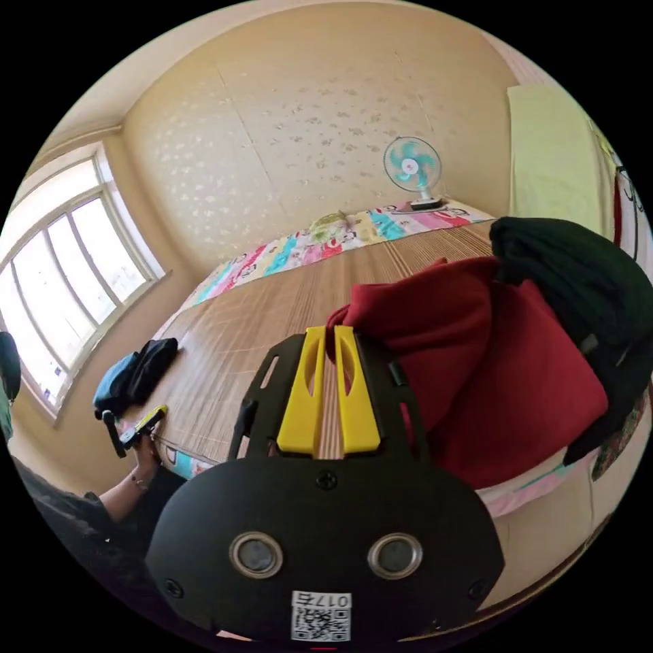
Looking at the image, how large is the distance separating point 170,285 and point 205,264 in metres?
0.44

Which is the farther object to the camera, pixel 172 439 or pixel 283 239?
pixel 283 239

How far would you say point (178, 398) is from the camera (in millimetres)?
453

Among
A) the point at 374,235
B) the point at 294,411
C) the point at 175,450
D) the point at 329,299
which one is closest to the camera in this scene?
the point at 294,411

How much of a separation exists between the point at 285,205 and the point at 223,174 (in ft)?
2.01

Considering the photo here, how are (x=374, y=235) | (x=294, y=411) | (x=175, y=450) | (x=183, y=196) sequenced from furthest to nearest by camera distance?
(x=183, y=196) → (x=374, y=235) → (x=175, y=450) → (x=294, y=411)

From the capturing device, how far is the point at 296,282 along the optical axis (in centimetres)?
71.1

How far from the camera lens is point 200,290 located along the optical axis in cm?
131.5

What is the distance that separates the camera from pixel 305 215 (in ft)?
4.35

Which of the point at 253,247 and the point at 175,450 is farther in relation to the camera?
the point at 253,247

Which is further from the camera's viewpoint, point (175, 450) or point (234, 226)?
point (234, 226)

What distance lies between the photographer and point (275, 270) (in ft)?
3.02

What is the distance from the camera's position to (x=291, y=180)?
1128 mm

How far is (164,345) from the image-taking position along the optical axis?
2.040 feet

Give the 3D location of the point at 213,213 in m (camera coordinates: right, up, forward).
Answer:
(-0.995, 1.074, 1.333)

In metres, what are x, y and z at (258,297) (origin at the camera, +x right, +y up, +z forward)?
(-0.273, 0.149, 0.739)

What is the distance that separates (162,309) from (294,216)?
4.910ft

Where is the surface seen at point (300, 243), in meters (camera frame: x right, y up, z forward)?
(-0.155, 0.581, 1.140)

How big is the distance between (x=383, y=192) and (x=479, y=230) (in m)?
0.87

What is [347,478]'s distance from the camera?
0.146ft

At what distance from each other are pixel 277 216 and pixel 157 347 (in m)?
1.28

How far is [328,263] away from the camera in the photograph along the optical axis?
0.74 metres
